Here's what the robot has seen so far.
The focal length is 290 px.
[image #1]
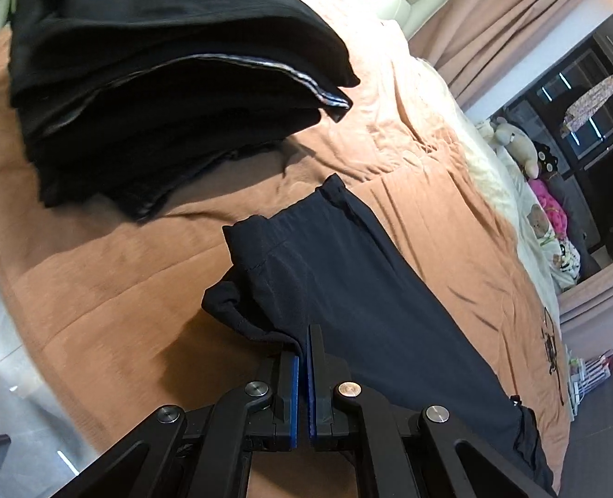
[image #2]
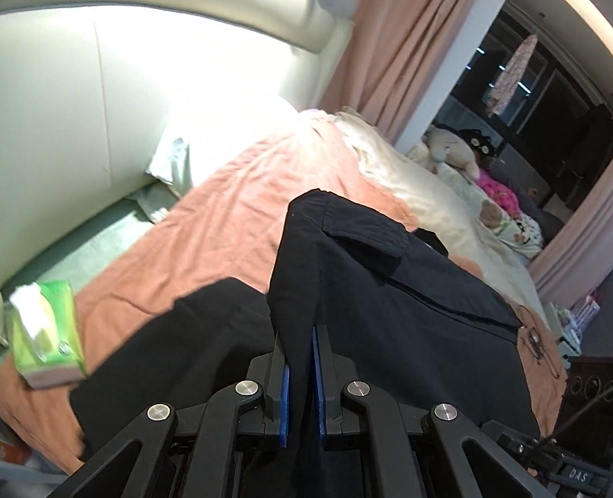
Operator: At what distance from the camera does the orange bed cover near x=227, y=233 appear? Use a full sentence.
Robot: The orange bed cover near x=227, y=233 is at a depth of 471 millimetres.
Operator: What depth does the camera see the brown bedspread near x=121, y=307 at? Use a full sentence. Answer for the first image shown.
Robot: The scene depth at the brown bedspread near x=121, y=307 is 133 millimetres.
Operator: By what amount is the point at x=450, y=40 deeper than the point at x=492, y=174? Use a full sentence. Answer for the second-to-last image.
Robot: Along the optical axis, the point at x=450, y=40 lies beyond the point at x=492, y=174 by 246 millimetres.
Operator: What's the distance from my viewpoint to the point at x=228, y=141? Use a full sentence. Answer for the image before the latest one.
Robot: The camera is separated from the point at x=228, y=141 by 203 millimetres.
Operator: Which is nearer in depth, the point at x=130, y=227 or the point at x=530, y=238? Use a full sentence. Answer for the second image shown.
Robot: Between the point at x=130, y=227 and the point at x=530, y=238, the one closer to the camera is the point at x=130, y=227.
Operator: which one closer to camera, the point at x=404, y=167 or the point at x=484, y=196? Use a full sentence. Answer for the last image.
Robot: From the camera's viewpoint, the closer of the point at x=404, y=167 and the point at x=484, y=196 is the point at x=404, y=167.
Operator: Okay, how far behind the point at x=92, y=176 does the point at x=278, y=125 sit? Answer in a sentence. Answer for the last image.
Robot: The depth of the point at x=278, y=125 minus the depth of the point at x=92, y=176 comes out to 299 millimetres.
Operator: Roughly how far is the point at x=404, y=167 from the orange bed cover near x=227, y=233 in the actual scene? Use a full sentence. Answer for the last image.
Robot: Taking depth into account, the point at x=404, y=167 and the orange bed cover near x=227, y=233 are 1022 millimetres apart.
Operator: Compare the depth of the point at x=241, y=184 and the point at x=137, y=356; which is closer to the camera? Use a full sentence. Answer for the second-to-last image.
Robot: Checking the point at x=241, y=184 against the point at x=137, y=356, the one with less depth is the point at x=137, y=356.
